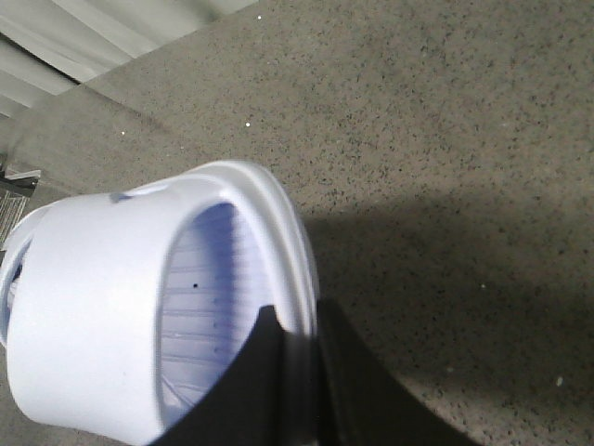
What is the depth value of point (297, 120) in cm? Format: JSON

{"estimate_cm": 40.5}

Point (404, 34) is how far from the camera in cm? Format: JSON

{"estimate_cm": 35.9}

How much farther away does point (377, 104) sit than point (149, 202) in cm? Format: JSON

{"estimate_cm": 21.7}

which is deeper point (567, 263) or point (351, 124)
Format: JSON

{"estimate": "point (351, 124)"}

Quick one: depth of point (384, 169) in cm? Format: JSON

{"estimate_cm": 32.0}

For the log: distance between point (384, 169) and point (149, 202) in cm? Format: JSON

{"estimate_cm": 21.6}

